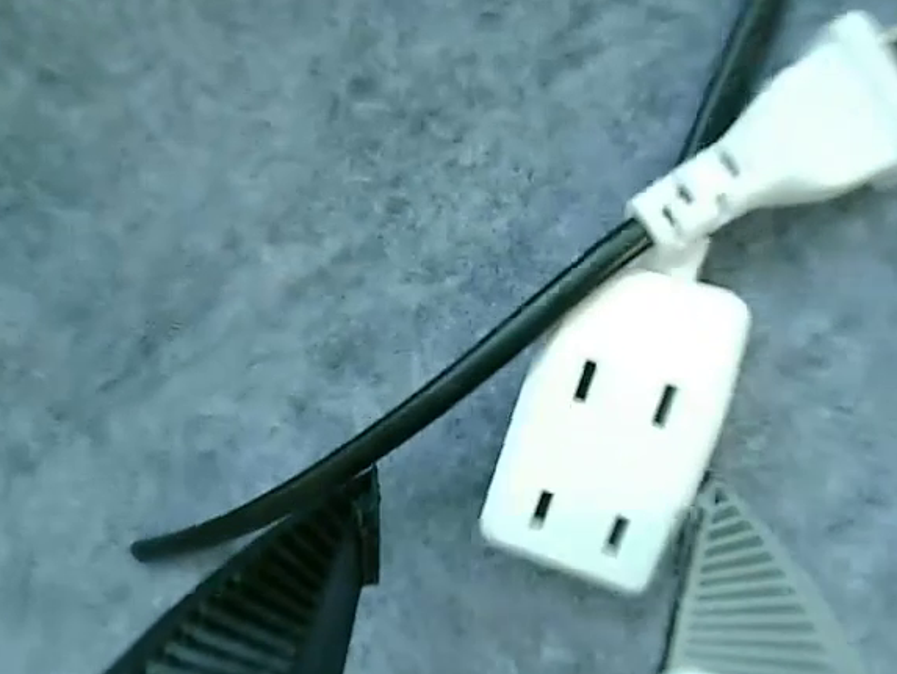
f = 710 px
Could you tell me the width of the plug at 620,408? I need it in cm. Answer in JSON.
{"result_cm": 2.9}
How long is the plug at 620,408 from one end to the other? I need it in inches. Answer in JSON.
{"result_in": 1.9}
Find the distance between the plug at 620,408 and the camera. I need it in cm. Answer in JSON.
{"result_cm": 10.6}
